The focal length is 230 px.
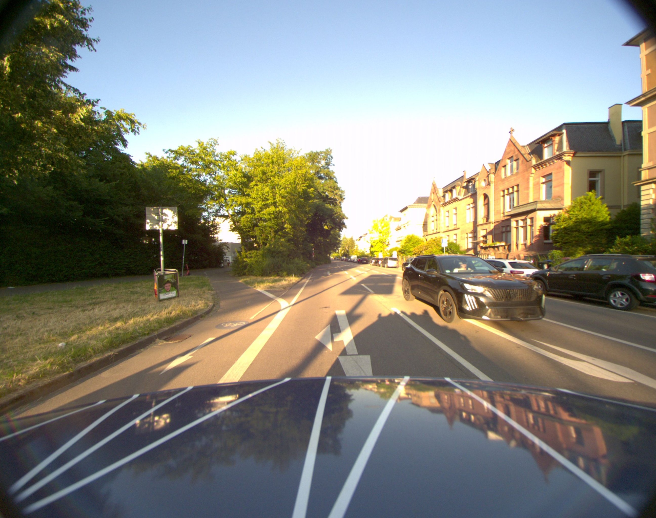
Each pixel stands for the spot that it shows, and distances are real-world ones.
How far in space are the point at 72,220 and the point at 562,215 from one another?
110 ft

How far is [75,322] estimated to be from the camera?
5.74 meters

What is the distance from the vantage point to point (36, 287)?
41.9 ft

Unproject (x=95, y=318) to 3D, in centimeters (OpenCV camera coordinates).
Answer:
(-630, 152, 621)

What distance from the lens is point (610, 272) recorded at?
22.3 ft

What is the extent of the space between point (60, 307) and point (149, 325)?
4.52 meters

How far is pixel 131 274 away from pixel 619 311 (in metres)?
28.5

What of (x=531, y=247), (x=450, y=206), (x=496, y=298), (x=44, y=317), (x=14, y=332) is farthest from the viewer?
(x=450, y=206)

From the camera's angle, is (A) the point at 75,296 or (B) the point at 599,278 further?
(A) the point at 75,296

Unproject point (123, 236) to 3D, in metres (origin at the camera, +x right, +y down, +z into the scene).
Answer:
(-15.77, -1.92, 17.67)

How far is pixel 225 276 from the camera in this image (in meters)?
20.2

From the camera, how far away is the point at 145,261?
1974 cm

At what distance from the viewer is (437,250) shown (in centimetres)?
3229

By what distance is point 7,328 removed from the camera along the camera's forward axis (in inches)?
207

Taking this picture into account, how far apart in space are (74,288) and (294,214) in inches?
556

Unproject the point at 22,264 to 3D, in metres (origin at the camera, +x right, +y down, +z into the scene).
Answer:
(-16.20, 0.15, 12.18)

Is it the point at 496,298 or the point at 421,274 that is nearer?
the point at 496,298

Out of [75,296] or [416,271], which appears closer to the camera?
[416,271]

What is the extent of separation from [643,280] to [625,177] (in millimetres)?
22523

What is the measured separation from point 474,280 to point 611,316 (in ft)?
14.5

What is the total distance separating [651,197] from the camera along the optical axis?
13.3m

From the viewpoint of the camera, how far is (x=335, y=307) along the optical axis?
7723 mm

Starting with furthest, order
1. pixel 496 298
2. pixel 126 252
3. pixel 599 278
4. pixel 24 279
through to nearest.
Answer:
pixel 126 252 > pixel 24 279 > pixel 599 278 > pixel 496 298
